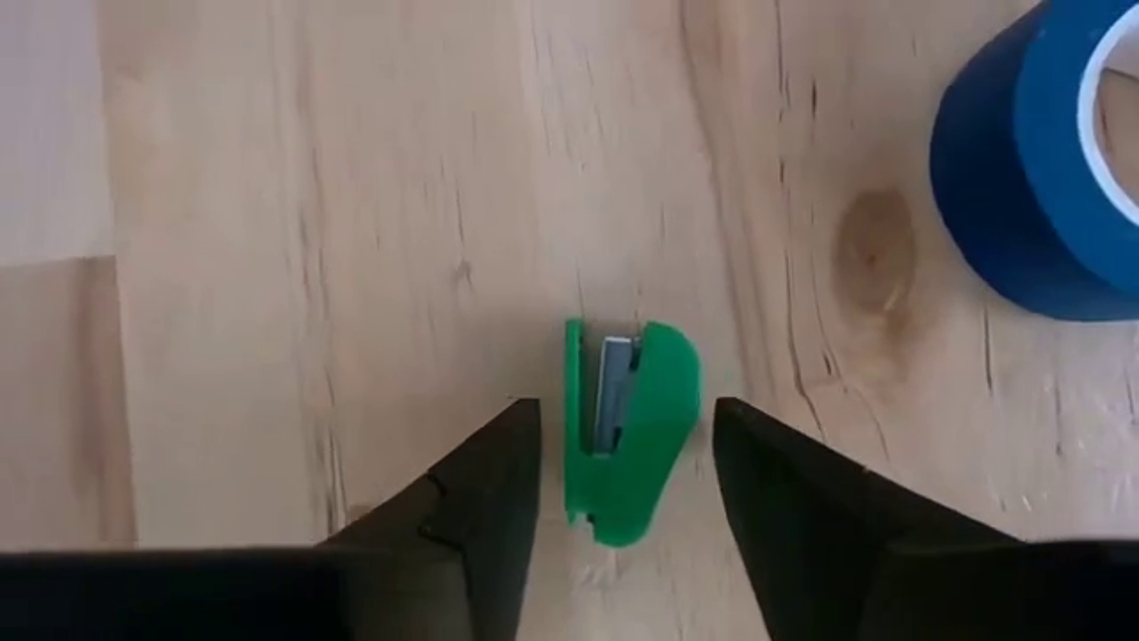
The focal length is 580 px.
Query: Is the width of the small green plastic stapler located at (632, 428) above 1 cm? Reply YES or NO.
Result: YES.
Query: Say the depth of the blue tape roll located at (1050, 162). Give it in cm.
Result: 9.1 cm.
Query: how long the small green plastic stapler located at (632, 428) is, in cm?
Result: 3.8 cm.
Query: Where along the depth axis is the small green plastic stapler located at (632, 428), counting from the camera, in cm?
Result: 10.5 cm.
